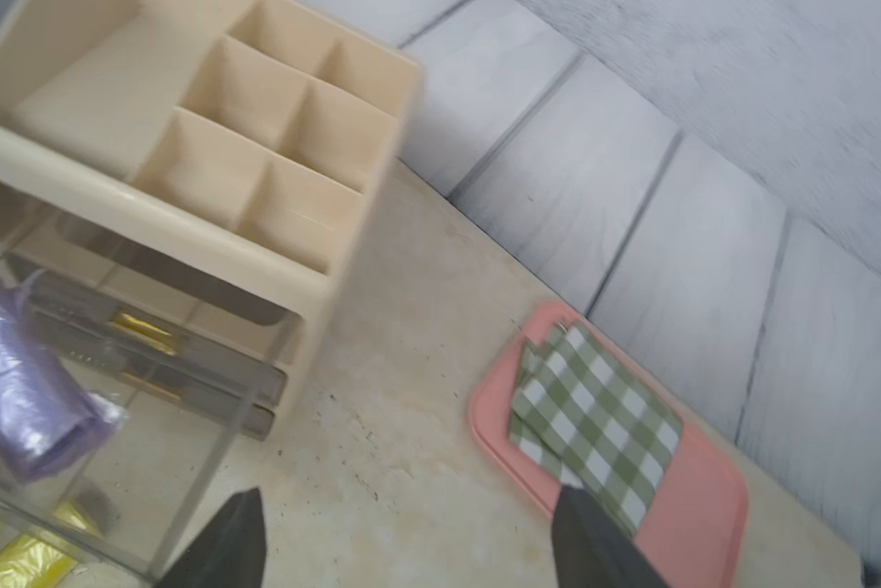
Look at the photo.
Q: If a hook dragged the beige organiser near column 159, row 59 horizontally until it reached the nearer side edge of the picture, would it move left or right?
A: left
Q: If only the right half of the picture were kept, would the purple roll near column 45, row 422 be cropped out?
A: yes
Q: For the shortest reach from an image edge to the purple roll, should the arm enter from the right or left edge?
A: left
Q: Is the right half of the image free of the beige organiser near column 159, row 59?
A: yes
